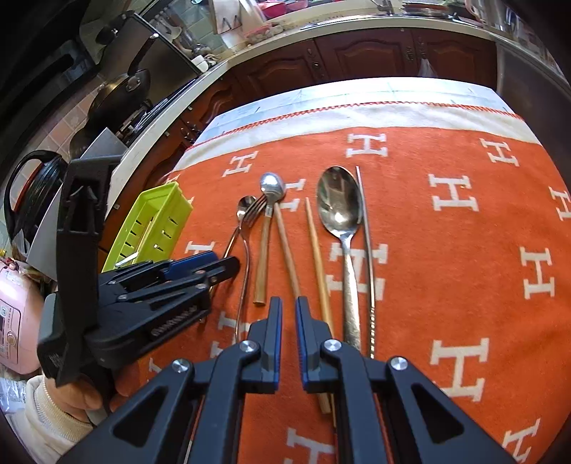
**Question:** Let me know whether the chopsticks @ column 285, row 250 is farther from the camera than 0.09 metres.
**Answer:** yes

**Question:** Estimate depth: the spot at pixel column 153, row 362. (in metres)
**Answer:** approx. 0.185 metres

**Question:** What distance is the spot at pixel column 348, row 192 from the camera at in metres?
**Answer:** approx. 0.172 metres

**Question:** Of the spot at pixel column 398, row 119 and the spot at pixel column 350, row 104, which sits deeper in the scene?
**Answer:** the spot at pixel column 350, row 104

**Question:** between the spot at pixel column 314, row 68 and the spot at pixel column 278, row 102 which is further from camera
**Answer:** the spot at pixel column 314, row 68

